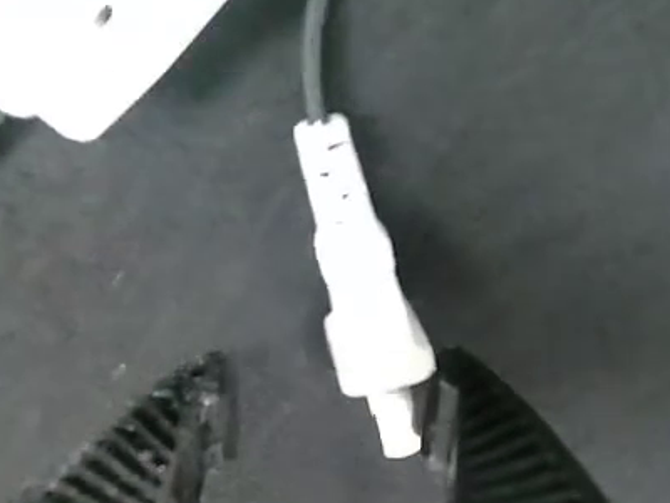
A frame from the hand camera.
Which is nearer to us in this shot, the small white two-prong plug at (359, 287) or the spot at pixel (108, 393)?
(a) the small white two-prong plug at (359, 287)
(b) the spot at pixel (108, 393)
(a)
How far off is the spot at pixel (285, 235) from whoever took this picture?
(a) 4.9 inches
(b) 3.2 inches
(a)
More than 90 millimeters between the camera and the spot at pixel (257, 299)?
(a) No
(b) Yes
(b)
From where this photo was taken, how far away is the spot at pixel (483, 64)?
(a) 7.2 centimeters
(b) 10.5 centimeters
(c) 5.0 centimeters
(b)
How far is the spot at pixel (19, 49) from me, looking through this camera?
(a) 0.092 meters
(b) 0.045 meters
(a)
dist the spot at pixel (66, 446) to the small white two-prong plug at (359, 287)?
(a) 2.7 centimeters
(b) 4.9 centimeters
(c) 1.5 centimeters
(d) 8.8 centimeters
(d)
